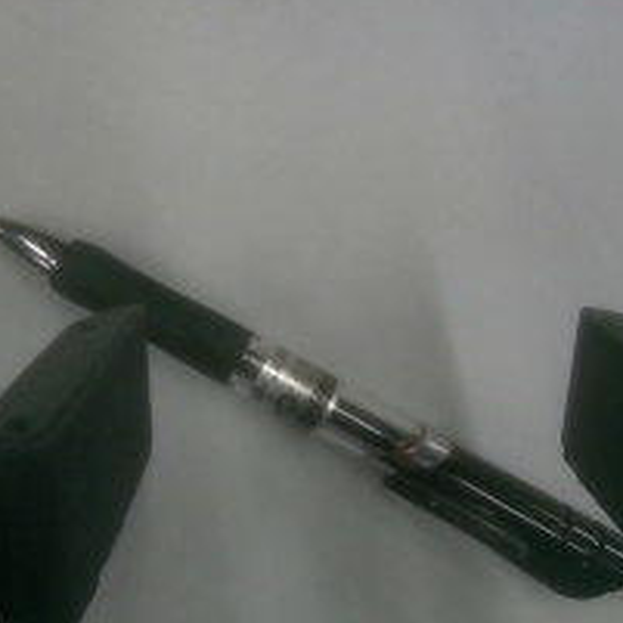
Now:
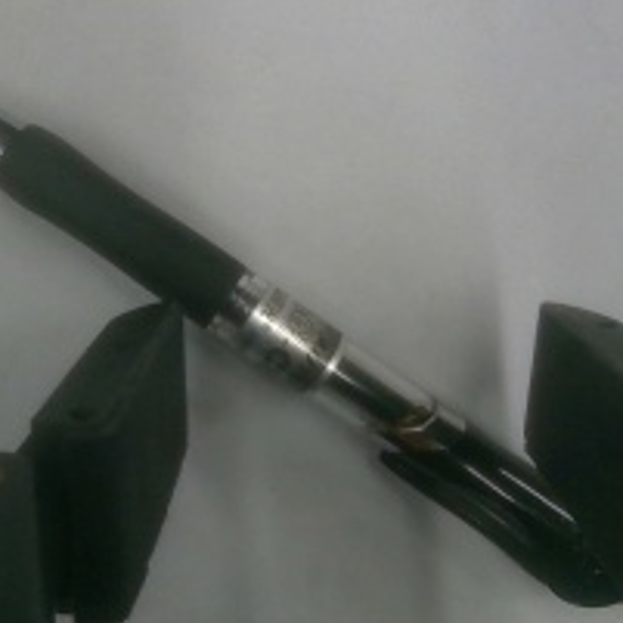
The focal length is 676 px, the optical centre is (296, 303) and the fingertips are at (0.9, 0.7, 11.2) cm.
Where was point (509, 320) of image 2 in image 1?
[480, 353]
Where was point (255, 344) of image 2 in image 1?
[267, 394]
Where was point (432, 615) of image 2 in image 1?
[430, 616]
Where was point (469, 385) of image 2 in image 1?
[451, 412]
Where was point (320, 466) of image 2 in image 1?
[331, 496]
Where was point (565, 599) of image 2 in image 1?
[567, 596]
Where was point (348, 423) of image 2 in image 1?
[351, 453]
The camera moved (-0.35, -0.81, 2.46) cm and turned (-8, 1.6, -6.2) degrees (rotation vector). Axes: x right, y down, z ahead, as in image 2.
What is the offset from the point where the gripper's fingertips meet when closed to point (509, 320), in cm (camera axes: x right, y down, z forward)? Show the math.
In image 1: (480, 353)
Lens distortion: small
With the camera's turn undone = (480, 353) rotated by (8, -1.6, 6.2) degrees = (458, 277)
Parallax in x = 458 - 509 = -51 px
Pixels from centre = 458 - 296 = 162 px
Depth = (focal length * move right - pixels from centre * move ahead) / parallax = (676 * (-0.35) - 162 * 2.46) / (-51) = (-236.6 - 398.52) / (-51) = -635.12 / (-51) = 12.5 cm
Right of the camera = (x - centre x) * depth / focal length = (509 - 296) * 12.5 / 676 = 3.9 cm
Down from the camera = (y - centre y) * depth / focal length = (320 - 303) * 12.5 / 676 = 0.3 cm
From the fingertips = (right, down, depth) - fingertips = (3.9, 0.3, 12.5) - (0.9, 0.7, 11.2) = (3.0, -0.4, 1.3) cm
Between the fingers? maybe
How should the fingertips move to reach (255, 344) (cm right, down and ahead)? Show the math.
In image 1: (267, 394)
Lens distortion: small
With the camera's turn undone = (267, 394) rotated by (8, -1.6, 6.2) degrees = (244, 295)
Parallax in y = 295 - 344 = -49 px
Pixels from centre = 295 - 303 = -8 px
Depth = (focal length * move down - pixels from centre * move ahead) / parallax = (676 * (-0.81) - (-8) * 2.46) / (-49) = (-547.56 - (-19.68)) / (-49) = -527.88 / (-49) = 10.8 cm
Right of the camera = (x - centre x) * depth / focal length = (255 - 296) * 10.8 / 676 = -0.7 cm
Down from the camera = (y - centre y) * depth / focal length = (344 - 303) * 10.8 / 676 = 0.7 cm
From the fingertips = (right, down, depth) - fingertips = (-0.7, 0.7, 10.8) - (0.9, 0.7, 11.2) = (-1.6, 0.0, -0.4) cm
Between the fingers? yes
